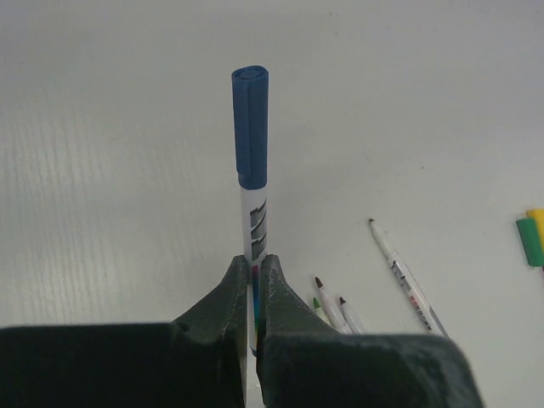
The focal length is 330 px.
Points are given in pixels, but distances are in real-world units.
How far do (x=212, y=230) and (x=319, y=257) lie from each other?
7.4 cm

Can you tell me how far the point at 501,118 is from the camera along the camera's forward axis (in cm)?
28.9

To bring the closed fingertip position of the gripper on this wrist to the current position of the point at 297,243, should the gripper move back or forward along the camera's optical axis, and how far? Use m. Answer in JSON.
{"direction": "forward", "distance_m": 0.072}

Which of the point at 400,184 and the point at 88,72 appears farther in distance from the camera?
the point at 400,184

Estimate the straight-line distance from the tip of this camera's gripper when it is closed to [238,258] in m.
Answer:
0.011

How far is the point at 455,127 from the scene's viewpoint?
272 mm

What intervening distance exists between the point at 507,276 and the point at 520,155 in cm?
10.8

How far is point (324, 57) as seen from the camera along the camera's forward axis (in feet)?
0.799

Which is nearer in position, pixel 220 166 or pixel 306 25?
pixel 220 166

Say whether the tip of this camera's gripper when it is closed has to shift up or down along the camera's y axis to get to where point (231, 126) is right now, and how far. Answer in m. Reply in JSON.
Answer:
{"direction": "up", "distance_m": 0.078}

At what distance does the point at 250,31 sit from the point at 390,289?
0.207 m

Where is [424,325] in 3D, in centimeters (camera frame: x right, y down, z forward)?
(10.8, 8.6, 23.9)

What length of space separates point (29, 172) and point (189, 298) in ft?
0.373

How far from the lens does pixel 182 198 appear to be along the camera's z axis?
0.203 metres

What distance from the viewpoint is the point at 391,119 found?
254mm

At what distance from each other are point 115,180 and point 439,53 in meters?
0.273

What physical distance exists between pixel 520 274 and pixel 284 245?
21.0cm

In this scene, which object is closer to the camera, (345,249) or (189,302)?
(189,302)

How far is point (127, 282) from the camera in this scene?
18.9 cm

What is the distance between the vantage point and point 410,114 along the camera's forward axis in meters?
0.260

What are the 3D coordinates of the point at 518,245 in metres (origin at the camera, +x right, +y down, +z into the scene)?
(0.206, 0.033, 0.278)

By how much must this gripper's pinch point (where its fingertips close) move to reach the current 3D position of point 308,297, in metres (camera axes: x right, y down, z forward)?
(0.029, 0.035, 0.070)

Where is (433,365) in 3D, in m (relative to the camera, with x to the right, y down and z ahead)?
(0.015, 0.015, 0.032)

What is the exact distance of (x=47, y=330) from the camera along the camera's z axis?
3.4cm

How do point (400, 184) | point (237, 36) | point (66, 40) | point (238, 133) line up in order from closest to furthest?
1. point (238, 133)
2. point (66, 40)
3. point (237, 36)
4. point (400, 184)

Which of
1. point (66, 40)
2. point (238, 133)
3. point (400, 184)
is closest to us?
point (238, 133)

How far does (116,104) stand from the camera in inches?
7.78
